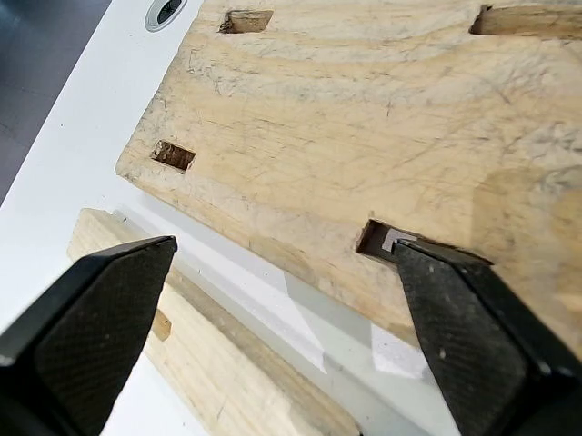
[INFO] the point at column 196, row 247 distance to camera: 174mm
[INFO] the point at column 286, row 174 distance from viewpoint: 123mm
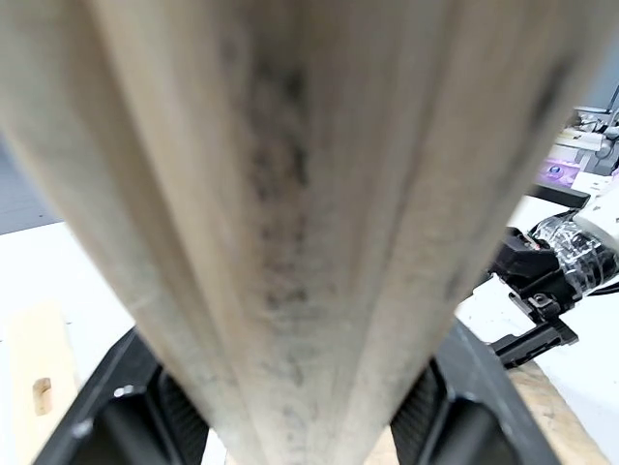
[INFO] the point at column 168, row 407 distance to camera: 58mm
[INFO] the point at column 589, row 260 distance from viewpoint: 205mm
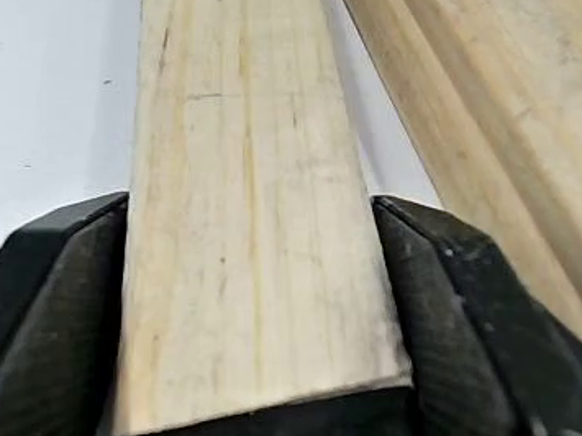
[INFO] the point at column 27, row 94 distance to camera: 120mm
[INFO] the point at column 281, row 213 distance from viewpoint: 82mm
